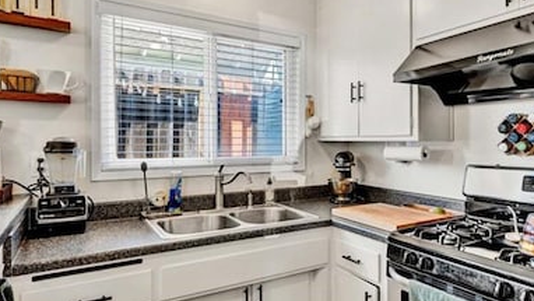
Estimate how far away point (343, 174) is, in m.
2.756
